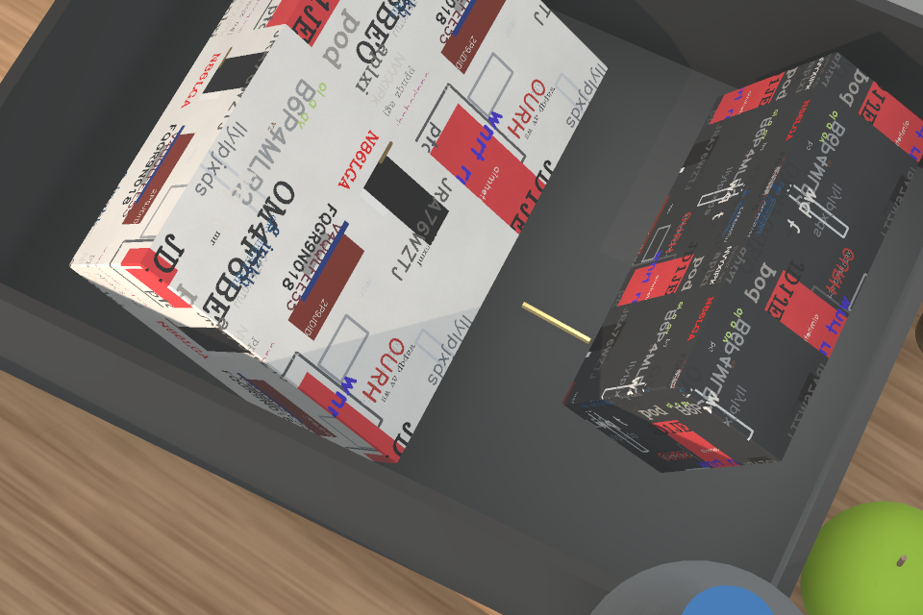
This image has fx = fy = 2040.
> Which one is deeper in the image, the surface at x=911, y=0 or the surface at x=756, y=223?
The surface at x=911, y=0.
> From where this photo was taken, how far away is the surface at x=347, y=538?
Approx. 93.9 centimetres.
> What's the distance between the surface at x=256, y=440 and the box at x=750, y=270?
Approx. 22.2 centimetres.
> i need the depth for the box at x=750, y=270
Approx. 86.9 centimetres.
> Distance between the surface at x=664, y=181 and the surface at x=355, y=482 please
Approx. 25.5 centimetres.
